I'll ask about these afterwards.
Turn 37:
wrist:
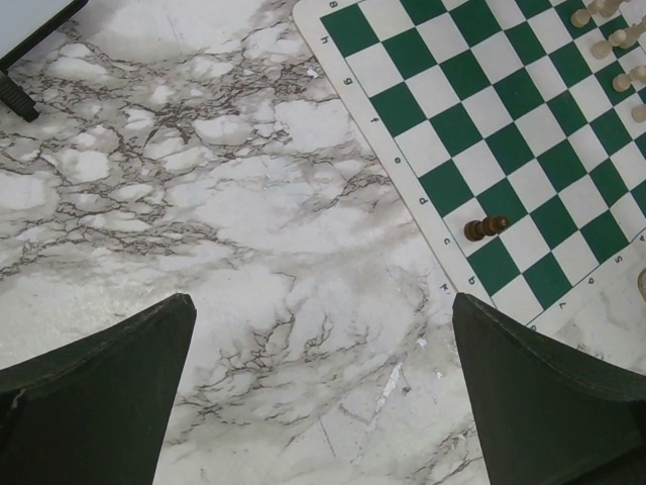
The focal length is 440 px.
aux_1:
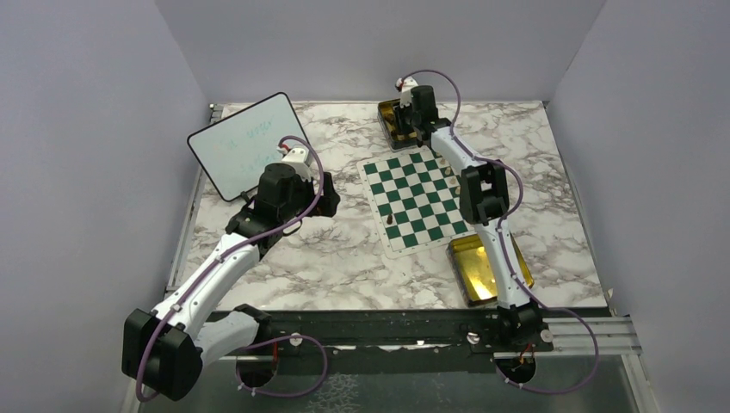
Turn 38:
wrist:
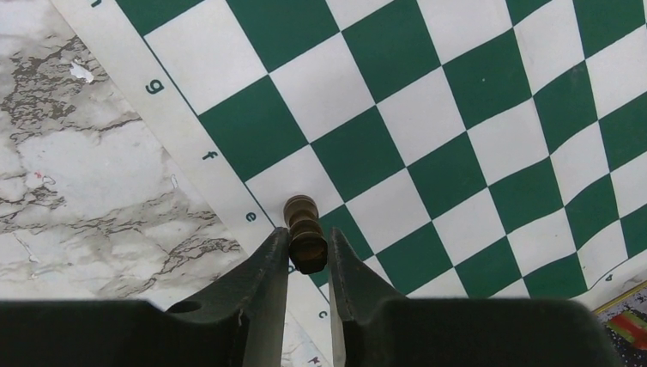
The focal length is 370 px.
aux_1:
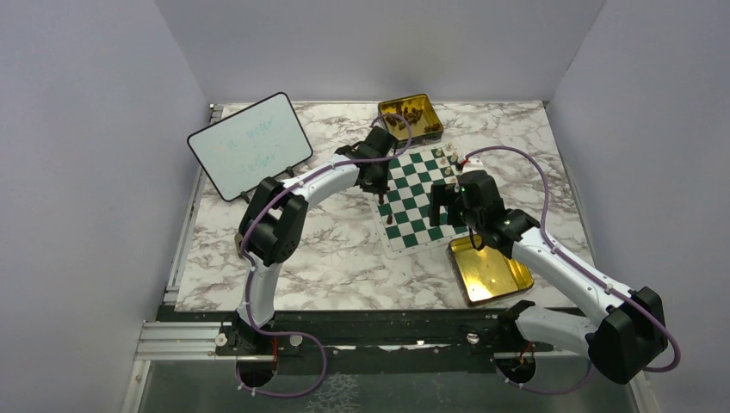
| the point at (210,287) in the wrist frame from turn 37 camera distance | 30.1 centimetres |
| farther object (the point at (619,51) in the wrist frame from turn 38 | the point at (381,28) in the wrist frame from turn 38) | the point at (619,51) in the wrist frame from turn 38 |
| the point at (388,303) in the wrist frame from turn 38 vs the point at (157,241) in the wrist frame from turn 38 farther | the point at (157,241) in the wrist frame from turn 38 |
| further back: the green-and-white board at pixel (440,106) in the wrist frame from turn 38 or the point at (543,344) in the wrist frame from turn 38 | the green-and-white board at pixel (440,106) in the wrist frame from turn 38 |
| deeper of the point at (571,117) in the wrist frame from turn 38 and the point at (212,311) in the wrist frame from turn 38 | the point at (571,117) in the wrist frame from turn 38 |
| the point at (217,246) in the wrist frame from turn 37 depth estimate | 30.6 centimetres |
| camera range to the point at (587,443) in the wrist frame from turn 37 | 6.7 centimetres |
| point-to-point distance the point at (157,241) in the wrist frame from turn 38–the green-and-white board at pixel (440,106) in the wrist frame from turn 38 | 15.6 centimetres |
